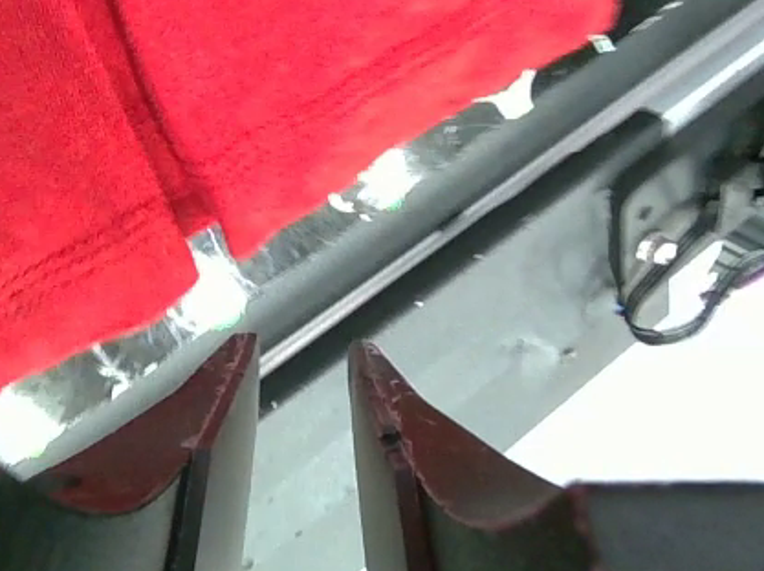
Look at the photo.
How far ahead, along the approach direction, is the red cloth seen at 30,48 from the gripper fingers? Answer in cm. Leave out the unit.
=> 3
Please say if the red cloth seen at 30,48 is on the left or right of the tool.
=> left
